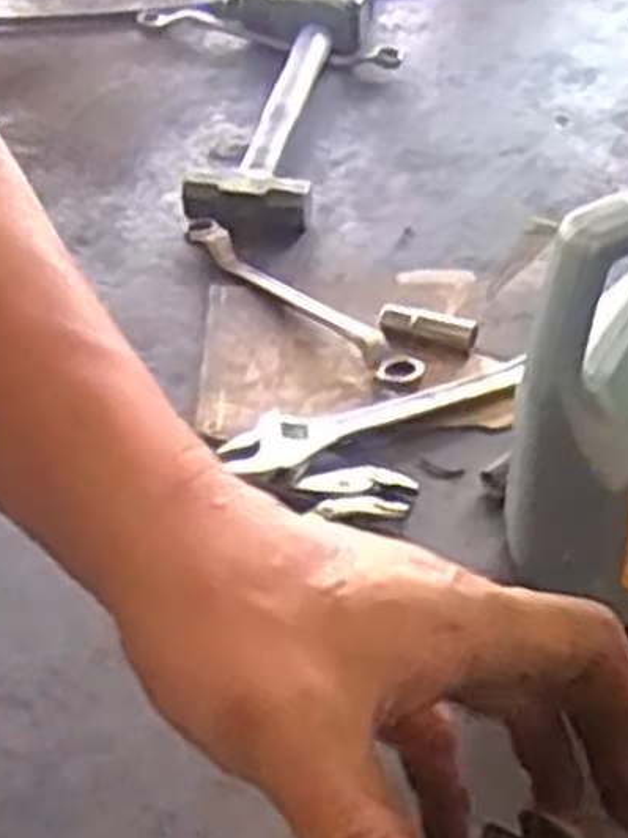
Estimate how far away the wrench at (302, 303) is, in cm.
102.1
